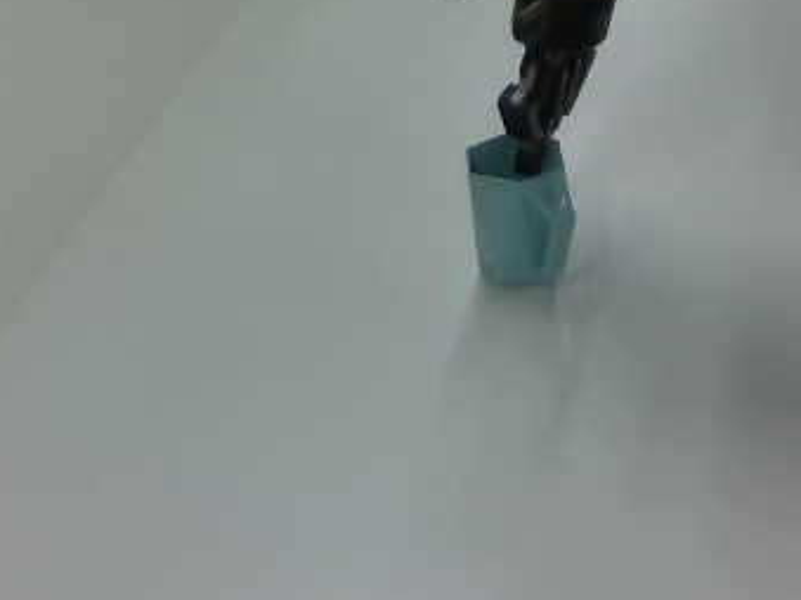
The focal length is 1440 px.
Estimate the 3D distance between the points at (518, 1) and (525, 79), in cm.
5.9
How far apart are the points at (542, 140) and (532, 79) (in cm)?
7.6
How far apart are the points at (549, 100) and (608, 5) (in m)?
0.093
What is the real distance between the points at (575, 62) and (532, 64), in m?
0.049
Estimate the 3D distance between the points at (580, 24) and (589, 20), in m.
0.008
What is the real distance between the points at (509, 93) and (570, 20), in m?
0.071
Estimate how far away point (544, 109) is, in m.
1.139
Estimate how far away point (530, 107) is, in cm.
110.1
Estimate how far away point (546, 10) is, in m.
1.076
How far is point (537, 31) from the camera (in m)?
1.089
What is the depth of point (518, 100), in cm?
109.7
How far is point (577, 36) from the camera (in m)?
1.082
